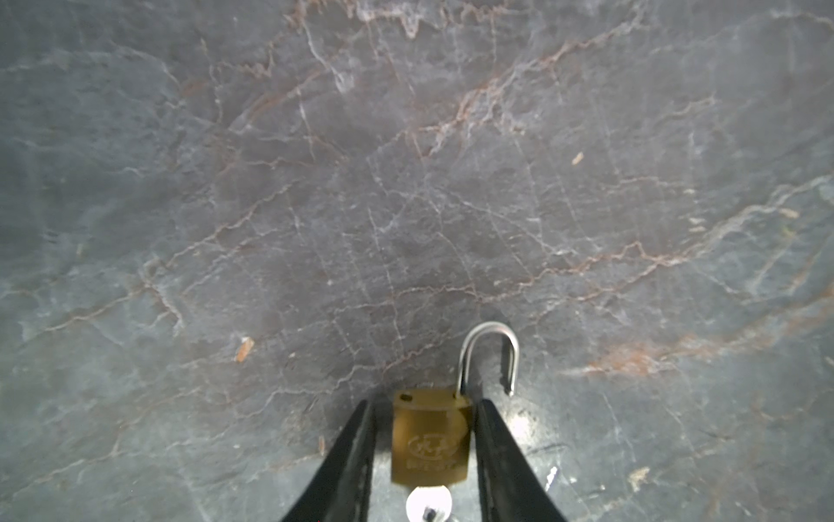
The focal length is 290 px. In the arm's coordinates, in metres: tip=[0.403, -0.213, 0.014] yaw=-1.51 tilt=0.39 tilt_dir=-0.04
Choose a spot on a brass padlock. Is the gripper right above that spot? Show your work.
Brass padlock: at (429, 436)
Going straight down, the gripper lands at: (420, 420)
Error right in the picture: about 0.003 m
Error up in the picture: about 0.001 m
Picture right, in the arm's axes = (cos(yaw), sin(yaw)) = (cos(-1.51), sin(-1.51)) = (0.061, -0.998)
Picture up, in the arm's axes = (-sin(yaw), cos(yaw)) = (0.998, 0.061)
Move = error right * picture right + error up * picture up = 0.003 * (0.061, -0.998) + 0.001 * (0.998, 0.061) = (0.001, -0.003) m
Goal = tip + move = (0.403, -0.213) + (0.001, -0.003) = (0.404, -0.216) m
Distance to move = sqrt(0.001^2 + (-0.003)^2) = 0.003 m
Lined up (within 0.02 m)? 0.003 < 0.02, so yes
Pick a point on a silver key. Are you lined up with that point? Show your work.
Silver key: at (429, 503)
Going straight down, the gripper lands at: (420, 420)
Error right in the picture: about 0.003 m
Error up in the picture: about -0.028 m
Picture right, in the arm's axes = (cos(yaw), sin(yaw)) = (cos(-1.51), sin(-1.51)) = (0.061, -0.998)
Picture up, in the arm's axes = (-sin(yaw), cos(yaw)) = (0.998, 0.061)
Move = error right * picture right + error up * picture up = 0.003 * (0.061, -0.998) + (-0.028) * (0.998, 0.061) = (-0.028, -0.005) m
Goal = tip + move = (0.403, -0.213) + (-0.028, -0.005) = (0.375, -0.218) m
Distance to move = sqrt((-0.028)^2 + (-0.005)^2) = 0.028 m
Lined up (within 0.02 m)? 0.028 >= 0.02, so no
